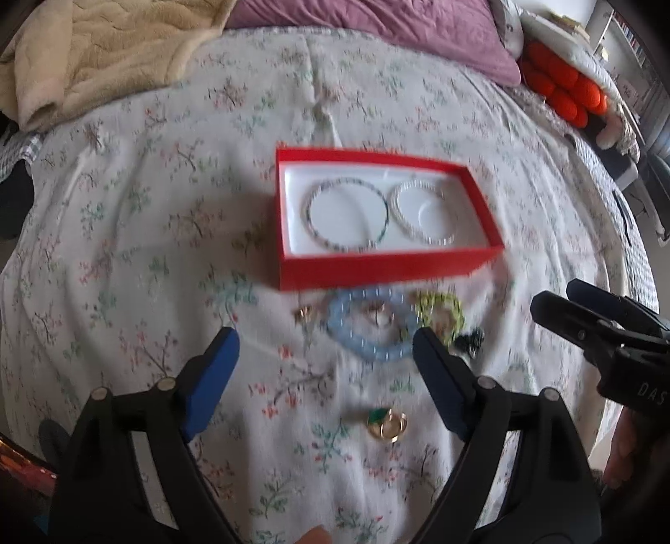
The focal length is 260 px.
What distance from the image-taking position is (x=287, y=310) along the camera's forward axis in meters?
0.185

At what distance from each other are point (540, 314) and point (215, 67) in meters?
0.437

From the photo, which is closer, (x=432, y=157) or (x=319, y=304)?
(x=319, y=304)

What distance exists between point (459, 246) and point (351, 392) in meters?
0.145

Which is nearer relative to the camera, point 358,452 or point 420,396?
point 358,452

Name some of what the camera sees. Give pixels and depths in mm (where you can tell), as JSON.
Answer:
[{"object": "silver bracelet", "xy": [402, 218]}, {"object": "green bracelet", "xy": [457, 312]}, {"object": "orange cushion", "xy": [561, 88]}, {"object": "dark beaded bracelet", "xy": [310, 201]}, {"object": "red box", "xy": [377, 268], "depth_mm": 173}, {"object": "pale blue bead bracelet", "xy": [356, 347]}]

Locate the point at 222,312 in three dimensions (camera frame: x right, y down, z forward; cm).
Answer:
(-7.3, 3.4, 17.2)

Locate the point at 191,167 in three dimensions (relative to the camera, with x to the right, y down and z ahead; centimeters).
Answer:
(-13.2, -9.7, 22.1)

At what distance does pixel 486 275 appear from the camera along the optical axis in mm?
228

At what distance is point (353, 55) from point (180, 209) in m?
0.334

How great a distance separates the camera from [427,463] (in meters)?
0.146

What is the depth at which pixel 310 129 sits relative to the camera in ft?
0.856

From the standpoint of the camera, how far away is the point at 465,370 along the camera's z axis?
78 millimetres

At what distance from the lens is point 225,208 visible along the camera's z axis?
0.209 m

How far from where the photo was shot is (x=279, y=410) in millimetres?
154

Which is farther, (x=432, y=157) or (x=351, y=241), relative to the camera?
(x=432, y=157)

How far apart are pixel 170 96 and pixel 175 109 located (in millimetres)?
25

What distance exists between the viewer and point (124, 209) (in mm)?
204
